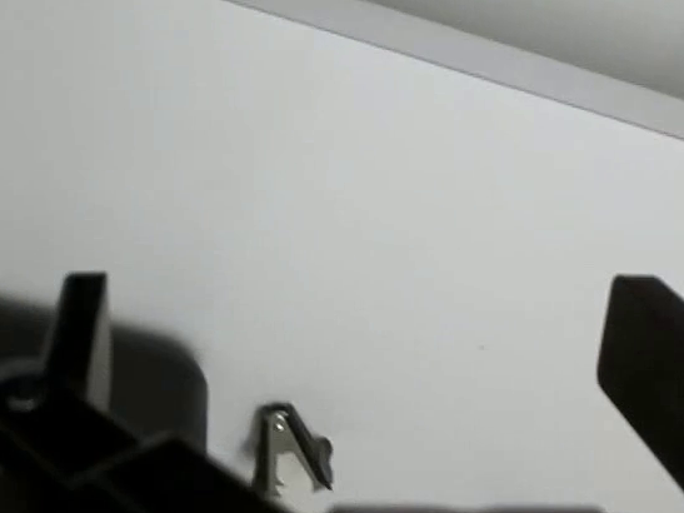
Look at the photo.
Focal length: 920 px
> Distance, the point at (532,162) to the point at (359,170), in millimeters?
74 mm
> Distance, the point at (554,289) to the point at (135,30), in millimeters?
239 mm
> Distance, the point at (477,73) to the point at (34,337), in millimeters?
254 mm
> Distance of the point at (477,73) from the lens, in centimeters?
39.3 cm
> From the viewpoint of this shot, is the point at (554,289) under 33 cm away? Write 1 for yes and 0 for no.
0
